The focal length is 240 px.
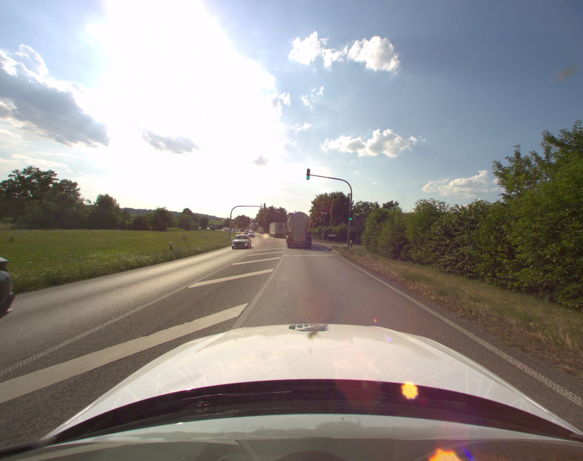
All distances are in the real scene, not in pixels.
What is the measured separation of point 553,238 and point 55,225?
72467 mm

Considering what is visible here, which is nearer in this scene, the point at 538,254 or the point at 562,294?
the point at 562,294

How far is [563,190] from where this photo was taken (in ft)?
15.2

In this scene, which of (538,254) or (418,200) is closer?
(538,254)

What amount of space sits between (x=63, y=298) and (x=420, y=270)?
34.1 ft

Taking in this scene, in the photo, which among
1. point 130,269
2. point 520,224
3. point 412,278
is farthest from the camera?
point 130,269

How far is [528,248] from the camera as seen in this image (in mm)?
5938

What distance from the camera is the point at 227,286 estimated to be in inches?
277

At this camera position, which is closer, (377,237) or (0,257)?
(0,257)

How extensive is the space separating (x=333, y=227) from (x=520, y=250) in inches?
1546

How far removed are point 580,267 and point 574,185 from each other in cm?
170

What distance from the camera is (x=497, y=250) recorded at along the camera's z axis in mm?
6887

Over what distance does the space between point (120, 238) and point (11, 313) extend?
23.5m

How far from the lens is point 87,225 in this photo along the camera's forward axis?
5869 cm

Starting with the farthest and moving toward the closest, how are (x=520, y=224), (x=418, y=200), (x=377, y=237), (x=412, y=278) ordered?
(x=377, y=237)
(x=418, y=200)
(x=412, y=278)
(x=520, y=224)

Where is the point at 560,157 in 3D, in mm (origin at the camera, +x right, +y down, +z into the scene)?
(9502, -2553, 8003)

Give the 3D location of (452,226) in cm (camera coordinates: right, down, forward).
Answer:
(659, -17, 950)

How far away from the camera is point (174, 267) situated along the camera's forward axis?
11.8 m

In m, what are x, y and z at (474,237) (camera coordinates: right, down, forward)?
(6.05, 0.24, 7.63)

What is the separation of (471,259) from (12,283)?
11.2m

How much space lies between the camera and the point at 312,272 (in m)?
9.32

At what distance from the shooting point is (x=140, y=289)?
7171 millimetres

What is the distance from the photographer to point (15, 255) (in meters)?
4.01
